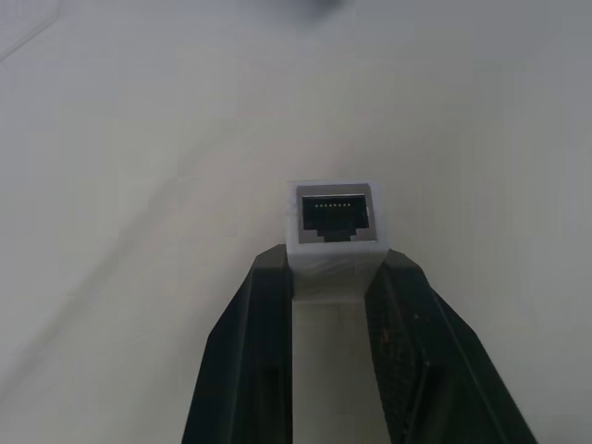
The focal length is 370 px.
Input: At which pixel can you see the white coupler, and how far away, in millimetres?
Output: 333,229, 79 millimeters
